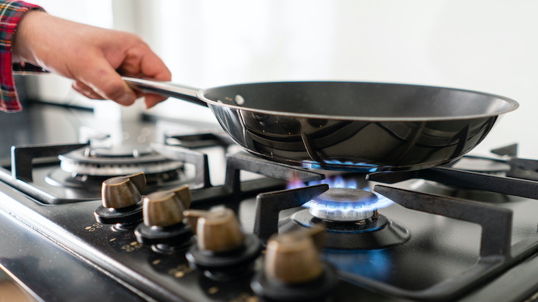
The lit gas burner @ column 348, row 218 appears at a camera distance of 0.44 m.
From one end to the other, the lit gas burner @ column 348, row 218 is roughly 0.10 m.
